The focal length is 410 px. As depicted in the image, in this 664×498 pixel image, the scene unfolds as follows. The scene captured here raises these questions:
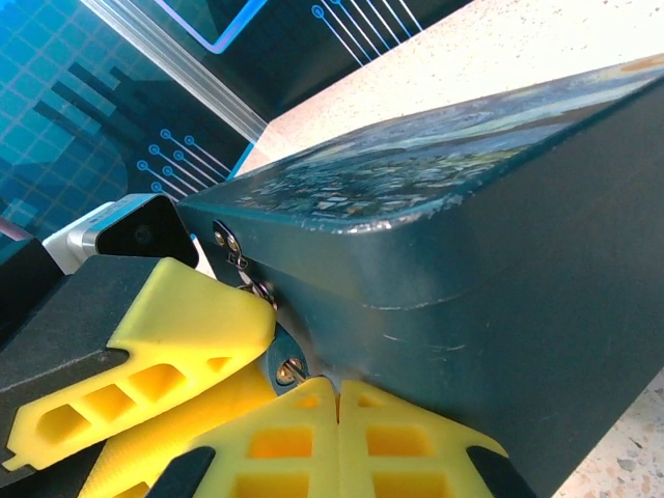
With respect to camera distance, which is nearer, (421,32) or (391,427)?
(391,427)

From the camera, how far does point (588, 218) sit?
75 millimetres

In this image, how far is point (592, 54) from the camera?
0.778ft

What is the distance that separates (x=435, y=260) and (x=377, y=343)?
2.6 centimetres

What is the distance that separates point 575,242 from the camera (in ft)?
0.25

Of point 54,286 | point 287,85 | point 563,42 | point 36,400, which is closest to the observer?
point 36,400

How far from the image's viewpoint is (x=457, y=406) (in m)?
0.07

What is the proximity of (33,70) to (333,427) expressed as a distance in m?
0.80

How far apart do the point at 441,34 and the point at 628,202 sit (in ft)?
1.31

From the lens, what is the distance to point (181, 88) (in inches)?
29.70

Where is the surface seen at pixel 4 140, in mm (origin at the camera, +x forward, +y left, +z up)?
(607, 497, 170)

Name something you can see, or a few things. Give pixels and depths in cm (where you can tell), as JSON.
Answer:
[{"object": "dark blue box", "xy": [467, 239], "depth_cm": 6.0}, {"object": "key", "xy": [297, 375]}]

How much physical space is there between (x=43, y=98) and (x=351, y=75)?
1.603 ft

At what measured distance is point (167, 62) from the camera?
72.5cm

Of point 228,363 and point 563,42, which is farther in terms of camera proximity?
point 563,42

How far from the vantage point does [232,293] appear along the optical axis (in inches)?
4.50

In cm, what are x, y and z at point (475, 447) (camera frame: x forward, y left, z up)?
(6.3, -2.2, -3.0)

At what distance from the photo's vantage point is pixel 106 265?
123mm
